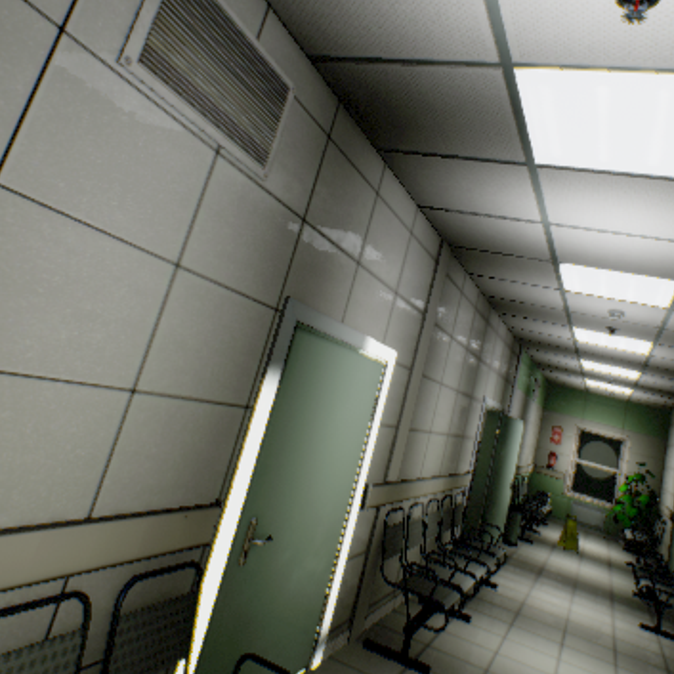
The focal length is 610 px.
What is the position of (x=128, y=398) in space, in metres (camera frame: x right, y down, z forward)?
(-0.75, 0.20, 2.37)

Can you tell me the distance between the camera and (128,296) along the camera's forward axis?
223cm

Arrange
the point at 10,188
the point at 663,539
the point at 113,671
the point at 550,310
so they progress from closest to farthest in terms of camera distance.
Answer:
the point at 10,188 < the point at 113,671 < the point at 550,310 < the point at 663,539

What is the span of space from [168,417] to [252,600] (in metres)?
1.48

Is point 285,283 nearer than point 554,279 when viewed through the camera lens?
Yes

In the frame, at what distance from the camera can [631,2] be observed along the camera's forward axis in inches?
71.2

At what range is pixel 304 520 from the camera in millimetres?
3997

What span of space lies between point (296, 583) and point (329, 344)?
1484mm

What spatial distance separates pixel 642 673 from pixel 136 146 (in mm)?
6728

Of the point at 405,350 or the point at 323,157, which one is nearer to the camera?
the point at 323,157

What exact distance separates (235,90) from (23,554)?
1.76 m

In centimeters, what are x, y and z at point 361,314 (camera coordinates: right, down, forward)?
(18, -18, 414)

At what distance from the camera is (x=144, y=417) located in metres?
2.48

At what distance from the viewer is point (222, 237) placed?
2.61m

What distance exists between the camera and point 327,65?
2.84 metres

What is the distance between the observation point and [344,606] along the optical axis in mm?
5047

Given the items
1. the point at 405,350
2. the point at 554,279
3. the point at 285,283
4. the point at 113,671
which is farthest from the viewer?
the point at 554,279

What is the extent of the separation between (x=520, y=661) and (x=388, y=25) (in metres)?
5.45

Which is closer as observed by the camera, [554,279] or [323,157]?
[323,157]

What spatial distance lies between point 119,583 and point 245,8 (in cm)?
231

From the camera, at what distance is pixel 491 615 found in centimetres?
685

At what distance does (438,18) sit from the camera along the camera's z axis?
2212mm

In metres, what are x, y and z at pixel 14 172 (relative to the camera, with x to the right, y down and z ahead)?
(-0.90, -0.47, 1.72)
